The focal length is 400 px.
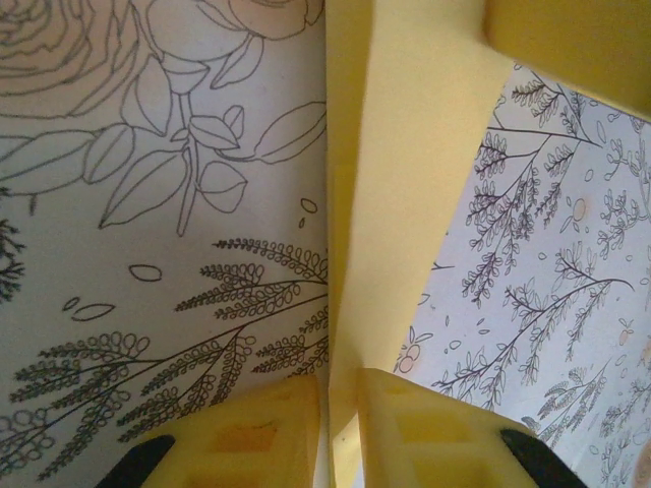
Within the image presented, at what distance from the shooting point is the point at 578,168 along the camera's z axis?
0.479 feet

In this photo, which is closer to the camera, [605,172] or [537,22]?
[537,22]

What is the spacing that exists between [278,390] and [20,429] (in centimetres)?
4.3

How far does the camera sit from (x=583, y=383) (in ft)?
0.584

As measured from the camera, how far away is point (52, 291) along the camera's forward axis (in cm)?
6.2

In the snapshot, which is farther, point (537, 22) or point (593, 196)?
point (593, 196)

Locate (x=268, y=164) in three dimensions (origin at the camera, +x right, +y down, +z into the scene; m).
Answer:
(-0.012, -0.016, 0.079)

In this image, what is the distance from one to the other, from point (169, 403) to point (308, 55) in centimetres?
7.4

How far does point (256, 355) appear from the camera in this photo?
84 millimetres

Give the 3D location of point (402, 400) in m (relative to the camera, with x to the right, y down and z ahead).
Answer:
(0.014, 0.029, 0.075)

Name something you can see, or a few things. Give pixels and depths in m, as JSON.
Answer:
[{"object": "paper", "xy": [392, 183], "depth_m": 0.089}]

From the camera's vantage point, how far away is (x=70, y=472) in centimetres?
6.8

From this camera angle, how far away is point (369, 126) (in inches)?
3.19

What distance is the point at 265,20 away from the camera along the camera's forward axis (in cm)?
7.4

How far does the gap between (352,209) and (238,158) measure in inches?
1.02

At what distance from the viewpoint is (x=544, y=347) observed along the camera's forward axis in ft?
0.502

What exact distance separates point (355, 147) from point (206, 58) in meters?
0.032

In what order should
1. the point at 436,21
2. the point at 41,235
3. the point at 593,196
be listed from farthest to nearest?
the point at 593,196 → the point at 436,21 → the point at 41,235
